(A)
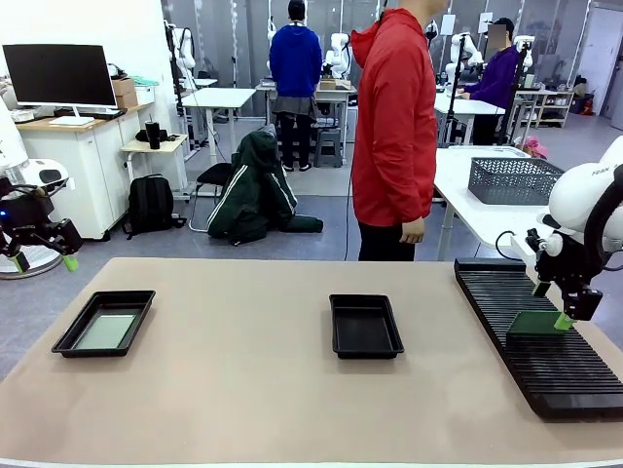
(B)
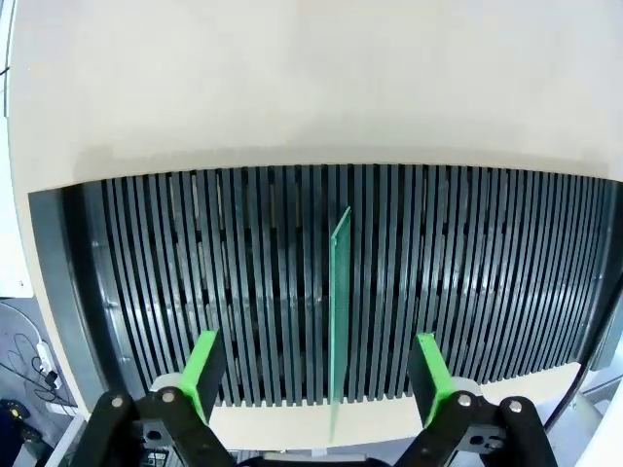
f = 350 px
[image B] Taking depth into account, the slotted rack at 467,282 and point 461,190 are 6.6 cm apart.
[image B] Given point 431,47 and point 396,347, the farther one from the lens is point 396,347.
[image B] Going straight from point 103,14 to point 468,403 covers 30.5 cm.
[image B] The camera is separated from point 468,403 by 8.9 cm.
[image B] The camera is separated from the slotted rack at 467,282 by 23.1 cm.
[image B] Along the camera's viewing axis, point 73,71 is 19.1 cm out.
